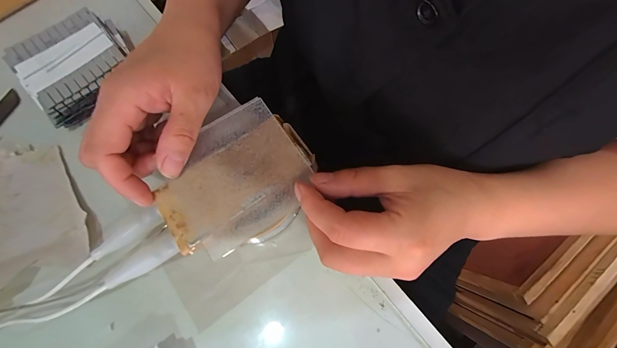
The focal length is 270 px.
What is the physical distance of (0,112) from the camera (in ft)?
0.854

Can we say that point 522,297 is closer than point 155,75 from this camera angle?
No

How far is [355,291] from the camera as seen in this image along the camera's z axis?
0.717 feet

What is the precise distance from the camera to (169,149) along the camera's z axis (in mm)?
180

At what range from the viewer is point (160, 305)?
0.211 meters

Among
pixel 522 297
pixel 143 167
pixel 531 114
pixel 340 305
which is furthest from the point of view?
pixel 522 297

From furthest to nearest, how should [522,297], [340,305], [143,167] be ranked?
[522,297] > [340,305] > [143,167]

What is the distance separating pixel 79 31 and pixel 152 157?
0.545 ft

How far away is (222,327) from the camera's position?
207 millimetres

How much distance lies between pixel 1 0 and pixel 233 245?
373mm

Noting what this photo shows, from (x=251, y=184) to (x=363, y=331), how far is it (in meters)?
0.143

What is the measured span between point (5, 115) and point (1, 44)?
0.401 feet

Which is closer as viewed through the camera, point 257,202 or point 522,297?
point 257,202

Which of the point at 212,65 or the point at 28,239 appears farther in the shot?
the point at 28,239

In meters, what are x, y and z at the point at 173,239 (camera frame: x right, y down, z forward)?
(-0.091, 0.044, 0.182)

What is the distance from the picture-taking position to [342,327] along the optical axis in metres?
0.211

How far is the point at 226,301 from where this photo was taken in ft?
0.696

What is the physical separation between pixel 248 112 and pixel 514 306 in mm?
593

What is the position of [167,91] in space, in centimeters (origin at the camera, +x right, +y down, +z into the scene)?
(-9.3, -5.5, 17.8)

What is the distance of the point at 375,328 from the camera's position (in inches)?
8.23

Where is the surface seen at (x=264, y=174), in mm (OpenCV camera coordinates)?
(-31, 0, 195)

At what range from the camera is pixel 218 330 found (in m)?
0.206

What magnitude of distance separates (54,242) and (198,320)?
13.7cm
